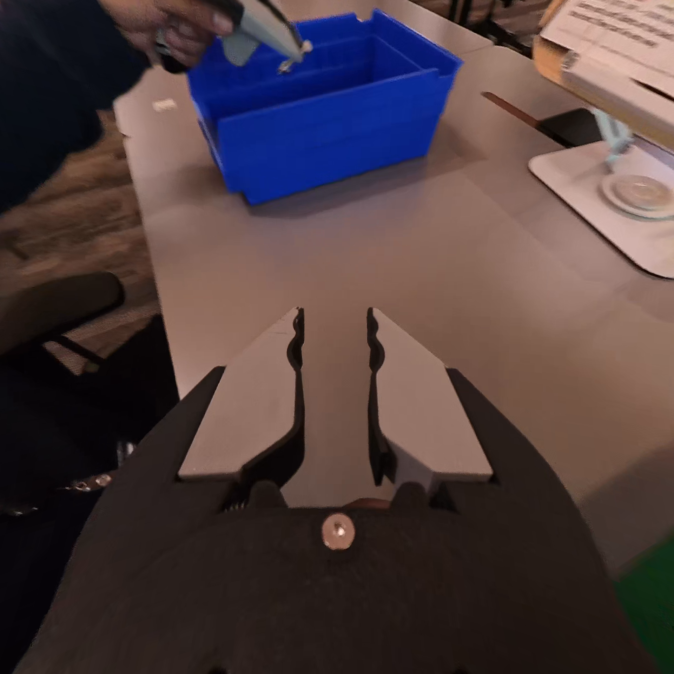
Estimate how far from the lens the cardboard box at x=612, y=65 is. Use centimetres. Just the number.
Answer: 25.2
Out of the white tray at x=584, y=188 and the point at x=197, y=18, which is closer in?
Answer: point at x=197, y=18
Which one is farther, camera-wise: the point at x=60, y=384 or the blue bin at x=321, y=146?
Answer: point at x=60, y=384
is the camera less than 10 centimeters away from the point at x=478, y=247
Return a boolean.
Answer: false
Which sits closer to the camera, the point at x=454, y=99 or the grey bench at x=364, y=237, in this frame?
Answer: grey bench at x=364, y=237
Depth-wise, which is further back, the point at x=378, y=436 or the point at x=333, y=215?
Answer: point at x=333, y=215
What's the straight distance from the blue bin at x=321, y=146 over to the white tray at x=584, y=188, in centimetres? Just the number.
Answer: 33.7
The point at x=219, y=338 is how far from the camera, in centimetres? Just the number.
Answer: 27.2
